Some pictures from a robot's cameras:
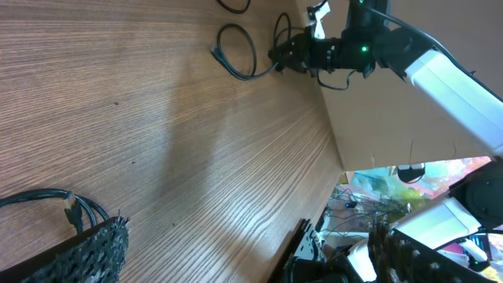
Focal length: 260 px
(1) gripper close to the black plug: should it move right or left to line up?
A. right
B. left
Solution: B.
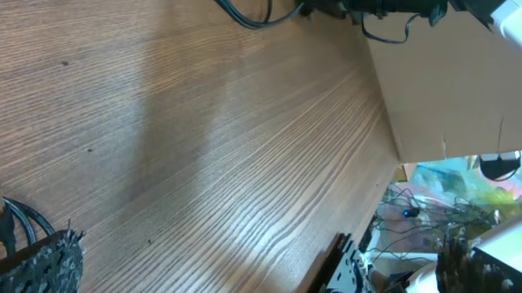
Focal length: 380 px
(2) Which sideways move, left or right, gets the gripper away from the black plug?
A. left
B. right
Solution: B.
